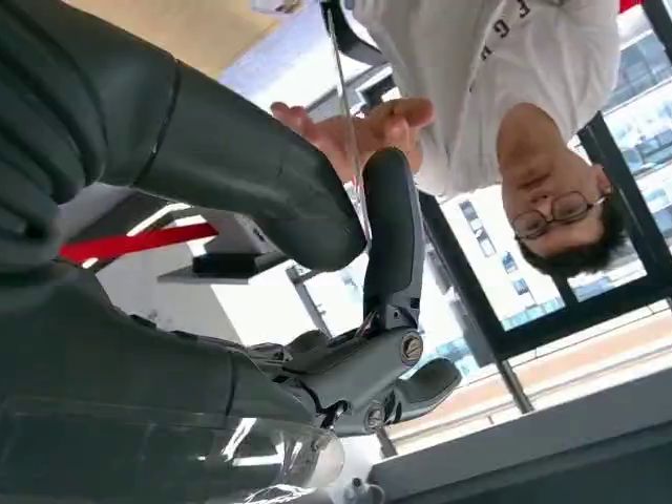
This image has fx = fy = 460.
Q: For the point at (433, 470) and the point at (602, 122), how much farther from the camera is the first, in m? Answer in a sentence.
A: The extra depth of the point at (433, 470) over the point at (602, 122) is 0.45 m.
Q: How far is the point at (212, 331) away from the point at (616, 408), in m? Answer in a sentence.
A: The vector from the point at (212, 331) to the point at (616, 408) has a length of 2.81 m.
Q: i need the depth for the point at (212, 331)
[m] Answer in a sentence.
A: The point at (212, 331) has a depth from the camera of 3.18 m.
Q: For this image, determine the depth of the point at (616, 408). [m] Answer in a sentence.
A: The point at (616, 408) appears at a camera distance of 2.90 m.
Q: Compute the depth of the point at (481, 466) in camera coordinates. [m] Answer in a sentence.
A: Along the camera's viewing axis, the point at (481, 466) is 3.27 m out.
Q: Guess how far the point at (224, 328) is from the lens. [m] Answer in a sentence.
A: The point at (224, 328) lies at roughly 3.15 m from the camera.
